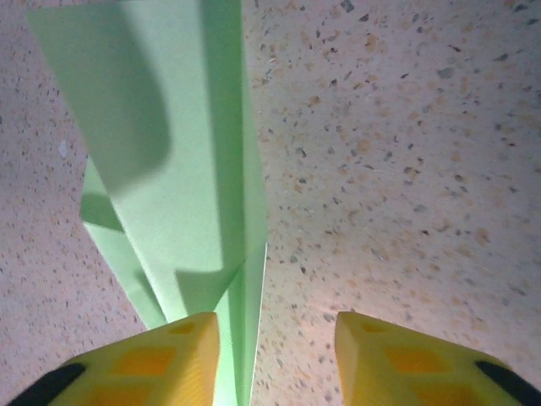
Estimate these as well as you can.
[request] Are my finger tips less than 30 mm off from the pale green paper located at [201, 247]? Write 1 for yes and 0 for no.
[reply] 0
